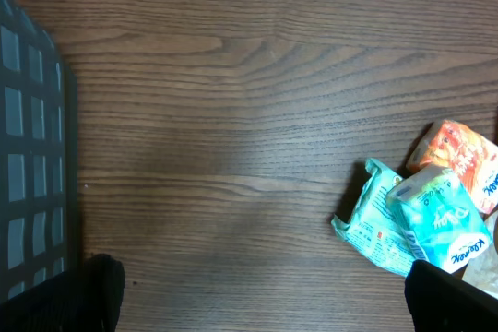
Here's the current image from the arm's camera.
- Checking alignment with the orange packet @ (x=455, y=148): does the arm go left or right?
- right
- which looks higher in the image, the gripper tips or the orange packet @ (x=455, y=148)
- the orange packet @ (x=455, y=148)
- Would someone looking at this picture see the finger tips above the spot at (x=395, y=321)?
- yes
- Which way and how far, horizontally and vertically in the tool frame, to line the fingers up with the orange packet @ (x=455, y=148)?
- right by 16.3 cm, down by 2.4 cm
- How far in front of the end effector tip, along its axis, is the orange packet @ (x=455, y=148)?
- about 16.2 cm
